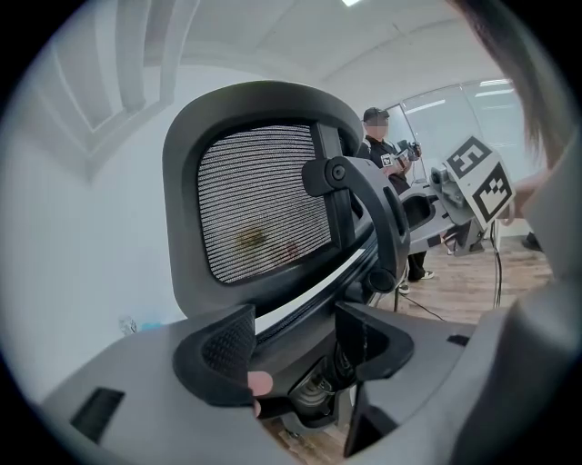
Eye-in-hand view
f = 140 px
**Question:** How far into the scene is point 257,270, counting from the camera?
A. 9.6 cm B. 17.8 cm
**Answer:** A. 9.6 cm

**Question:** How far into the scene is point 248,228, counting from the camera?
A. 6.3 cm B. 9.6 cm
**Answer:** B. 9.6 cm

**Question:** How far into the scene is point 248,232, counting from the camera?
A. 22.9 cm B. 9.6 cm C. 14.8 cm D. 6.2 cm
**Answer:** B. 9.6 cm

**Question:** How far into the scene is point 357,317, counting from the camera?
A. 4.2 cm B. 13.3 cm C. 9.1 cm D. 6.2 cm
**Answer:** D. 6.2 cm

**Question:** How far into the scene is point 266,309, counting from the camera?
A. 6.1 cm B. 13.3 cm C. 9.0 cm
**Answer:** C. 9.0 cm

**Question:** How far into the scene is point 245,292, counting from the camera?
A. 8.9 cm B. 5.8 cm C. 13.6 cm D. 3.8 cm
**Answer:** A. 8.9 cm

